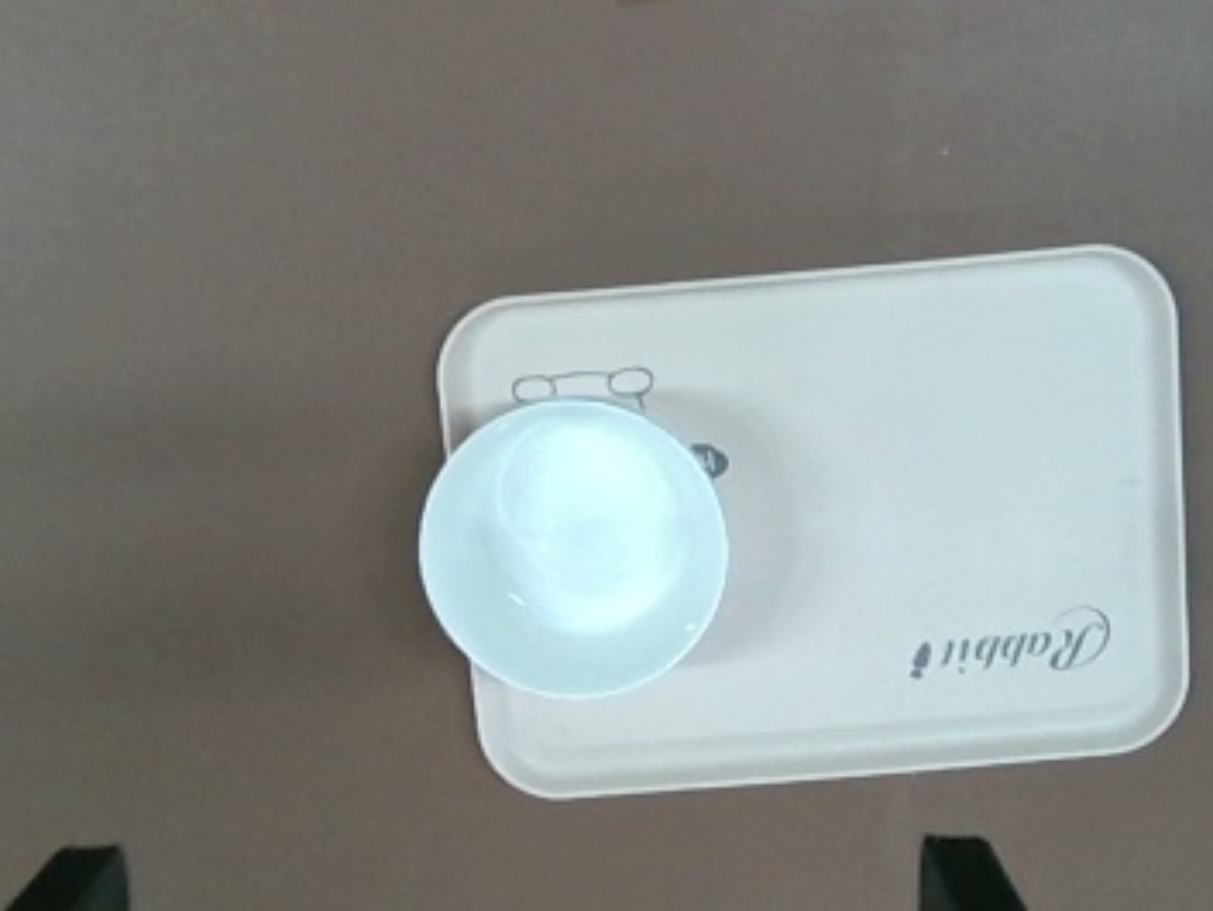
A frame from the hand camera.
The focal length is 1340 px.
Q1. The beige tray at pixel (1018, 417) is the target. Which way does the white bowl at pixel (572, 548) have to move in the image to reach it, right or left?
A1. right

Q2. Does the white bowl at pixel (572, 548) span more than 5 cm in width? True or false?
A2. true

